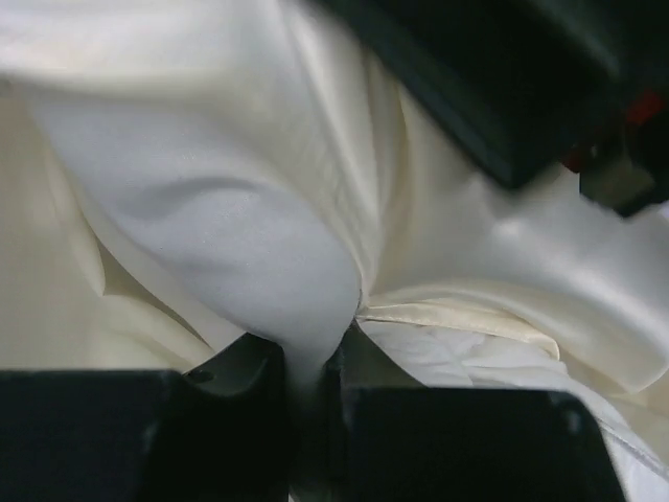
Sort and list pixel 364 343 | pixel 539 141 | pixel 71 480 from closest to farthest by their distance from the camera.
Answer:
pixel 71 480 → pixel 539 141 → pixel 364 343

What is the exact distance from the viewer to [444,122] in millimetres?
79

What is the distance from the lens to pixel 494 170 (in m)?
0.08

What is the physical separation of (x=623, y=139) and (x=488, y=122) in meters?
0.03

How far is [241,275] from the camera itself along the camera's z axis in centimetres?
9.1

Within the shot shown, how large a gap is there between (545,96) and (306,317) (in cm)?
6.5

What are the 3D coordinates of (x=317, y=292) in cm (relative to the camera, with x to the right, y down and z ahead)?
(-0.4, 0.9, 9.4)

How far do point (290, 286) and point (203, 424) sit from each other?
0.06 metres

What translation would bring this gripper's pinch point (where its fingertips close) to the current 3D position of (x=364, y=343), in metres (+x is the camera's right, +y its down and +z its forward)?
(0.013, 0.004, -0.053)

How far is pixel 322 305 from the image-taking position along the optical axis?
95 mm

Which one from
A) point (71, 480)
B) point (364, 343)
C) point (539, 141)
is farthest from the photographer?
point (364, 343)

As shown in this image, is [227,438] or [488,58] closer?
[227,438]

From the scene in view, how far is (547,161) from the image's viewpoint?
7.3 cm

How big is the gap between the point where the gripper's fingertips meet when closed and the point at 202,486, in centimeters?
11.2

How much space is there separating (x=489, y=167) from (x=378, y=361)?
0.04 meters

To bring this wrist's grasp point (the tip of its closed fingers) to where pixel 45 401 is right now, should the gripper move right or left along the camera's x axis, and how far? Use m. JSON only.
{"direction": "left", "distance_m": 0.017}

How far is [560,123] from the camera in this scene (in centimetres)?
7.2

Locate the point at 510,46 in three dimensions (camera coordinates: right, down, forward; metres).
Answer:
(0.032, -0.038, 0.074)

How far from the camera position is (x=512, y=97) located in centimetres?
7.5

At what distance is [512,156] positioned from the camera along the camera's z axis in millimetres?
75

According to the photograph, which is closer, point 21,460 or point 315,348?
point 21,460

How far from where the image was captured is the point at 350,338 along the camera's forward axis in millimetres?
101

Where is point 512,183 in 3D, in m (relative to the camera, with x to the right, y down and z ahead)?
(0.033, -0.013, 0.075)

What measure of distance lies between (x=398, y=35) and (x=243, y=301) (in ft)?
0.21

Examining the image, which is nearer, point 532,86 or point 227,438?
point 227,438
